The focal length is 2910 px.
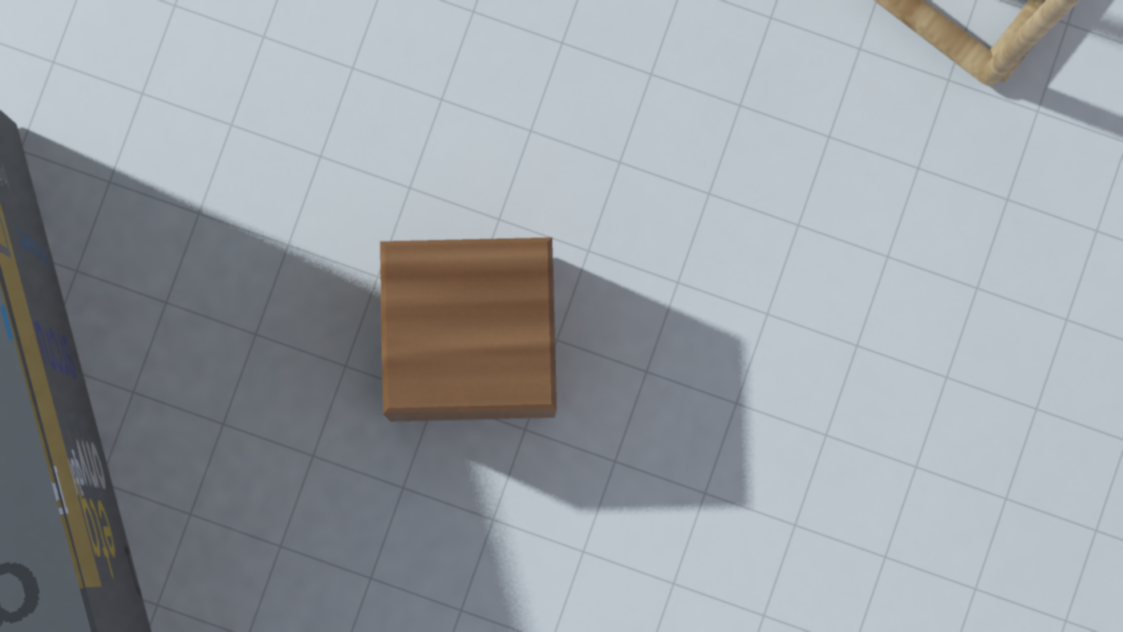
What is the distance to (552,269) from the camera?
479 millimetres

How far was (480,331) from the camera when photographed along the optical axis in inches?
18.80

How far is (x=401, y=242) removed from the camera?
0.479 metres

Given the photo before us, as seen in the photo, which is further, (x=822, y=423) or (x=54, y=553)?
(x=822, y=423)

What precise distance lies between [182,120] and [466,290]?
2.61 inches

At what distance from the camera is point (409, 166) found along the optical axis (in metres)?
0.509

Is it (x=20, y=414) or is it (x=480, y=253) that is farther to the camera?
(x=480, y=253)

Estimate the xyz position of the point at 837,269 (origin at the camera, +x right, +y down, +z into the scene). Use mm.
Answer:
(48, -8, 508)

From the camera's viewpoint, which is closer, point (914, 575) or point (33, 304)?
point (33, 304)

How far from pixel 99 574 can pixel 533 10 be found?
0.128m

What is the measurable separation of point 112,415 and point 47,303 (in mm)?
29

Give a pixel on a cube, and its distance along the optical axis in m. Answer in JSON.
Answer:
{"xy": [468, 329], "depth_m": 0.478}

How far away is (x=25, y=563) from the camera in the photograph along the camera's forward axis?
43.8 centimetres

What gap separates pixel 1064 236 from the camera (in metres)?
0.509

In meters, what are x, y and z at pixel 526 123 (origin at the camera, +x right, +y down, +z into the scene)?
(-0.006, -0.034, 0.509)

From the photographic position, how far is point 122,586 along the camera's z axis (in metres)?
0.479

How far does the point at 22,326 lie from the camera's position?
0.447m

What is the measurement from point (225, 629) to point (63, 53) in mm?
105
